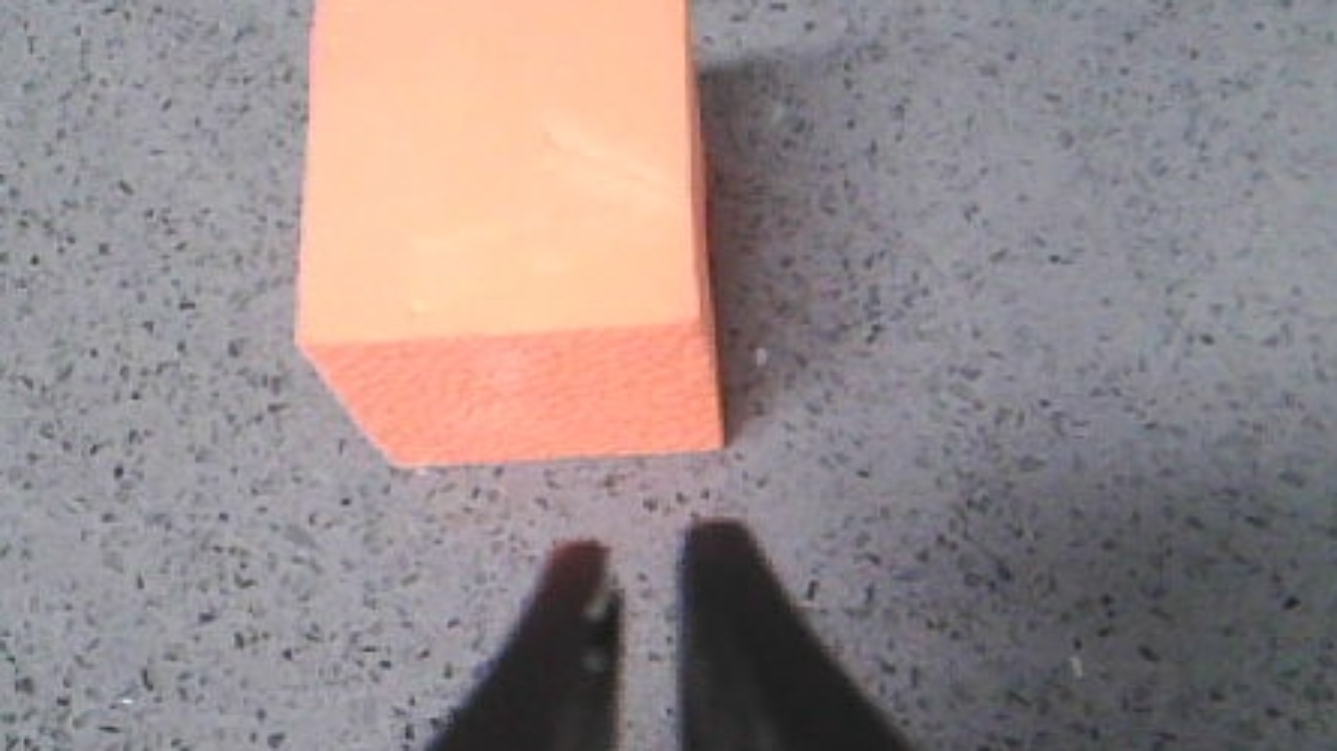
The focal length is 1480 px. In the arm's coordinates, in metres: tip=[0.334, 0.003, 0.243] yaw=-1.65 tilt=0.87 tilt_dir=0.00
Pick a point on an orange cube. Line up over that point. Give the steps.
Orange cube: pixel (503, 247)
Going straight down, the gripper lands at: (680, 647)
Offset right in the image ≈ -0.031 m
Offset up in the image ≈ 0.076 m
Image right, in the arm's axes = (cos(yaw), sin(yaw)) = (cos(-1.65), sin(-1.65)) = (-0.079, -0.997)
Image up, in the arm's axes = (-sin(yaw), cos(yaw)) = (0.997, -0.079)
Move = offset right × image right + offset up × image up = -0.031 × (-0.079, -0.997) + 0.076 × (0.997, -0.079) = (0.078, 0.025) m
New position = tip + move = (0.334, 0.003) + (0.078, 0.025) = (0.412, 0.028) m
Length of the move = √(0.078² + 0.025²) = 0.082 m
Lined up to begin with (within 0.02 m)? 0.082 ≥ 0.02, so no
